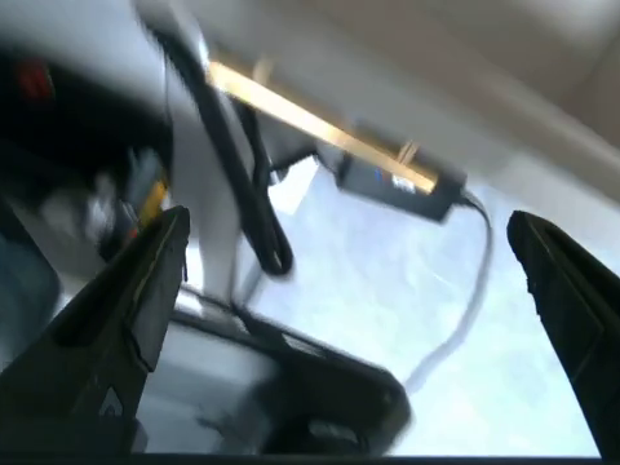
Find out if pixel (482, 441) is farther than 2000 millimetres from the camera
=> no
What's the depth of pixel (478, 319) in this frame in mm? Just the number.
=> 858
Please tell me the depth of pixel (306, 278) as seen from the camera. [mm] Just the number.
=> 773
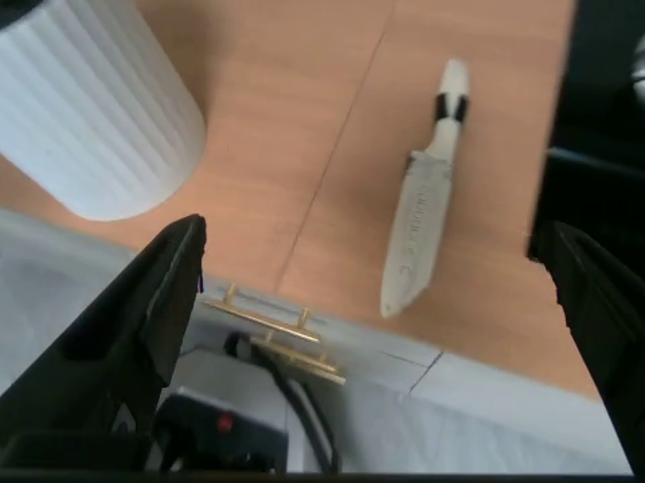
Find out if the white ribbed cylindrical knife holder at (62, 101) is farther than 150 millimetres from the camera
=> yes
What's the depth of the cream-coloured knife at (427, 196) in this frame in mm? Just the number.
=> 386
Please tell me the depth of pixel (105, 126) as seen from the camera. [mm] Just the number.
=> 333
